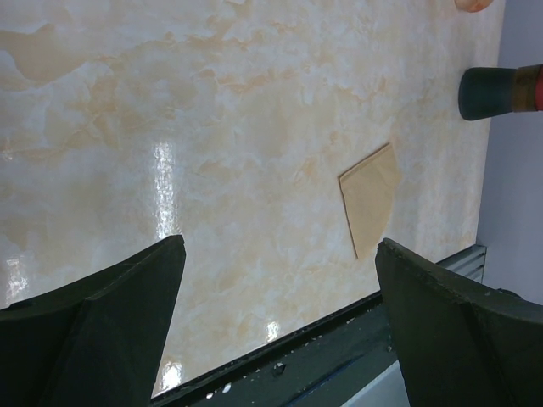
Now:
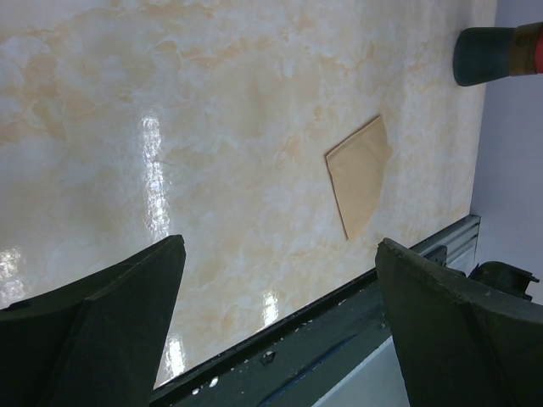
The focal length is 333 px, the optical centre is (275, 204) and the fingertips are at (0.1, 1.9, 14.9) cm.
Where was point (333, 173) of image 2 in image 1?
[346, 194]
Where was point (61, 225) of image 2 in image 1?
[106, 225]
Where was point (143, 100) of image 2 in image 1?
[184, 118]
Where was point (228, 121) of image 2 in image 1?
[254, 141]
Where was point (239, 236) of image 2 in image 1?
[258, 246]
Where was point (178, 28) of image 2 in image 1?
[217, 59]
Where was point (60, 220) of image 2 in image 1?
[106, 220]
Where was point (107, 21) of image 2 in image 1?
[160, 51]
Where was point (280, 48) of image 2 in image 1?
[302, 79]
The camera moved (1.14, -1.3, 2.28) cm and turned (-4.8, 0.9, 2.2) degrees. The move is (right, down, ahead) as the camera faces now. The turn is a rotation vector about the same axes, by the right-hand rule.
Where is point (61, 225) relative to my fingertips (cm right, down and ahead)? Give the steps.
Match in image 1: (106, 225)
Lens distortion: small
Corrected for the turn = (106, 225) rotated by (4.8, -0.9, -2.2) degrees = (100, 204)
Disparity in x = 100 - 61 = 39 px
Pixels from centre = 100 - 275 = -175 px
Depth = (focal length * move right - pixels from centre * move ahead) / disparity = (333 * 1.14 - (-175) * 2.28) / 39 = (379.62 - (-399)) / 39 = 778.62 / 39 = 20.0 cm
Right of the camera ≈ -13.1 cm
Down from the camera ≈ 1.3 cm
From the fingertips = (right, down, depth) - fingertips = (-13.1, 1.3, 20.0) - (0.1, 1.9, 14.9) = (-13.2, -0.6, 5.1) cm
Between the fingers? no
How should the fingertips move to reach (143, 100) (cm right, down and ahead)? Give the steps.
Match in image 1: (184, 118)
Lens distortion: small
Corrected for the turn = (184, 118) rotated by (4.8, -0.9, -2.2) degrees = (172, 91)
Disparity in x = 172 - 143 = 29 px
Pixels from centre = 172 - 275 = -103 px
Depth = (focal length * move right - pixels from centre * move ahead) / disparity = (333 * 1.14 - (-103) * 2.28) / 29 = (379.62 - (-234.84)) / 29 = 614.46 / 29 = 21.2 cm
Right of the camera = (x - centre x) * depth / focal length = (143 - 275) * 21.2 / 333 = -8.4 cm
Down from the camera = (y - centre y) * depth / focal length = (100 - 204) * 21.2 / 333 = -6.6 cm
From the fingertips = (right, down, depth) - fingertips = (-8.4, -6.6, 21.2) - (0.1, 1.9, 14.9) = (-8.5, -8.5, 6.3) cm
Between the fingers? no
